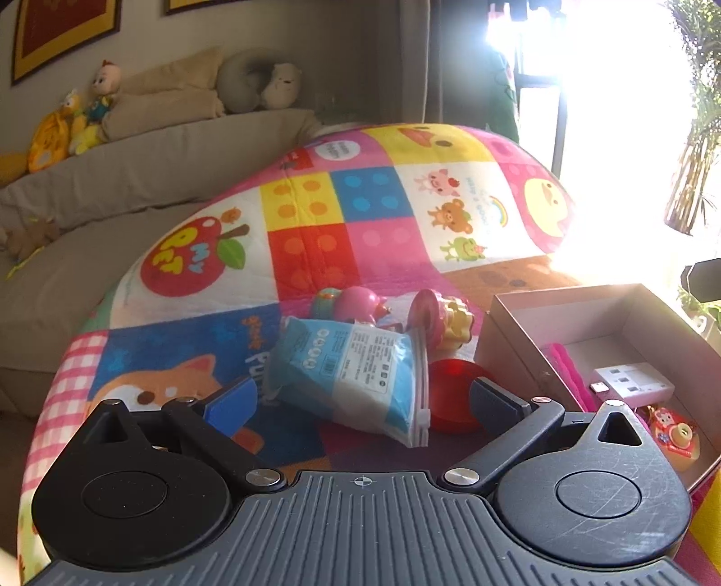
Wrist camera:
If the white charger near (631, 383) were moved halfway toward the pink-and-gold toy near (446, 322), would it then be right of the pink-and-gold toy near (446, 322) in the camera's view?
Yes.

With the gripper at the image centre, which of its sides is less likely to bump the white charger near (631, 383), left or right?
Left.

